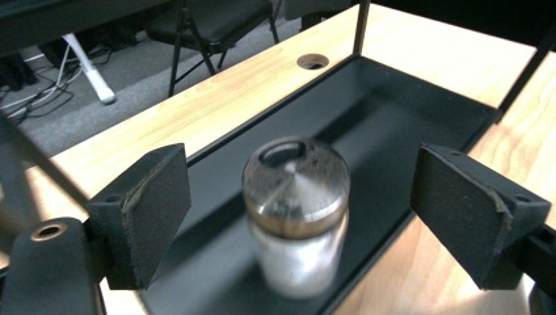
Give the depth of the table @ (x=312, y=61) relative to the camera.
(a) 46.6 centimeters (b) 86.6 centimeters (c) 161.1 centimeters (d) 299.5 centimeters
a

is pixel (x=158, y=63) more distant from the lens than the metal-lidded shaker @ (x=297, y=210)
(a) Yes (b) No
a

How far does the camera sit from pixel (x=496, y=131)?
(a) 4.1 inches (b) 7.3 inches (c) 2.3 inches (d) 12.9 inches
d

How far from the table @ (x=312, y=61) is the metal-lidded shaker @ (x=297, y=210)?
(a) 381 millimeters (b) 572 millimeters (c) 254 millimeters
a

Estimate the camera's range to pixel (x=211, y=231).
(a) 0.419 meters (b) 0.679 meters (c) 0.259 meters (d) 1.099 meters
c

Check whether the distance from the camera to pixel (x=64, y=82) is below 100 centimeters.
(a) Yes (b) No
b

